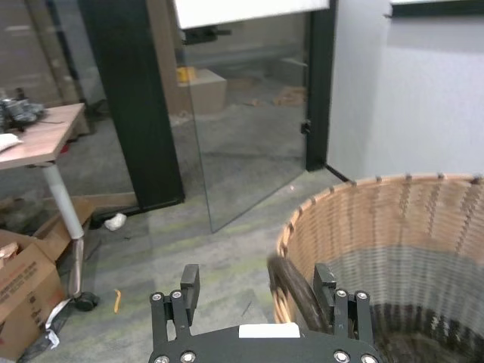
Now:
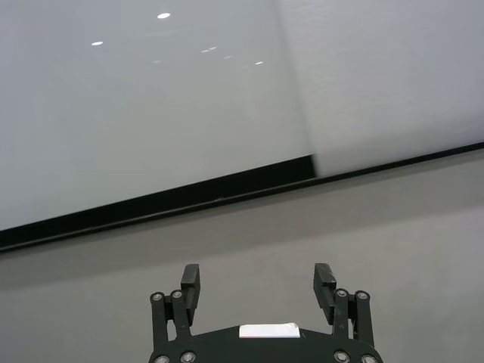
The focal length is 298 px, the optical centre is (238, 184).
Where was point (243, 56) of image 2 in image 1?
out of view
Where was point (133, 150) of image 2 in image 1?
out of view
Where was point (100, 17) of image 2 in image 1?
out of view
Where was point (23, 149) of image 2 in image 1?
out of view
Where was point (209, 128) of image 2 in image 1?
out of view
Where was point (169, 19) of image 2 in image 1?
out of view
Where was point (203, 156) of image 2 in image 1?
out of view
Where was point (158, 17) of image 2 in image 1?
out of view
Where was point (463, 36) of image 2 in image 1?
out of view
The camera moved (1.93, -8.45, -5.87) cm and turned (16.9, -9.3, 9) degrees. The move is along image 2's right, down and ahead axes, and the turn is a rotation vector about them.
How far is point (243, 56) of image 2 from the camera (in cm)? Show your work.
In image 1: out of view, so can't triangulate
Depth ~ 46.2 cm
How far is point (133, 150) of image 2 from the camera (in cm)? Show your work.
In image 1: out of view, so can't triangulate
Depth ~ 50.8 cm
